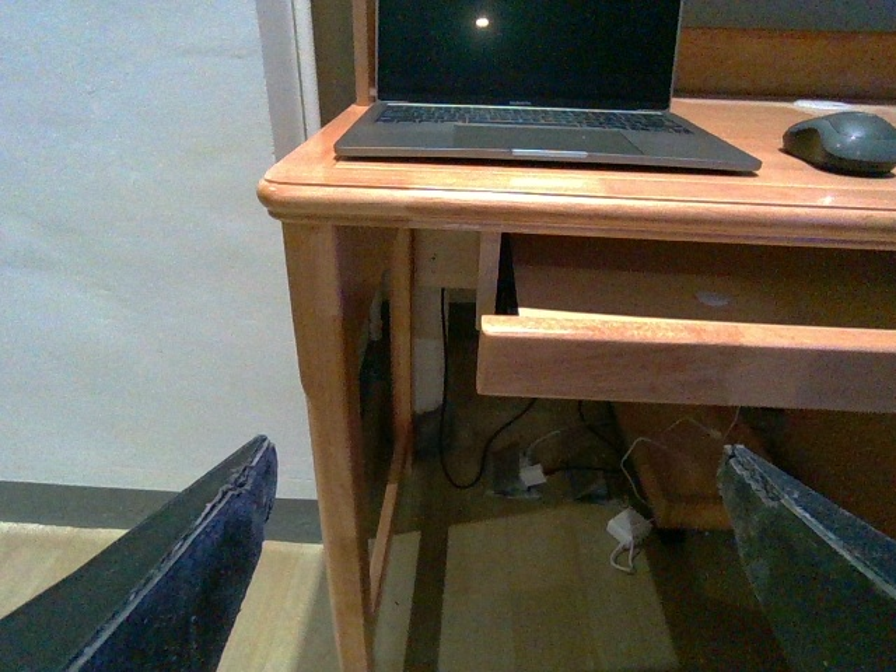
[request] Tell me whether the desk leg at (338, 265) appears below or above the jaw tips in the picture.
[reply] Above
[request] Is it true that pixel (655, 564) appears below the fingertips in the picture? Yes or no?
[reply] Yes
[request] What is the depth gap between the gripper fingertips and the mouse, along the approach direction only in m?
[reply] 0.327
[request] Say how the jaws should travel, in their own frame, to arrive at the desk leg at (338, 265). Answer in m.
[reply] 0.083 left, 0.076 down, 0.282 forward
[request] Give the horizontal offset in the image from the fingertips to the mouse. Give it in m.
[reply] 0.276 right
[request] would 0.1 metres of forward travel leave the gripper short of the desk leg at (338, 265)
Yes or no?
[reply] Yes
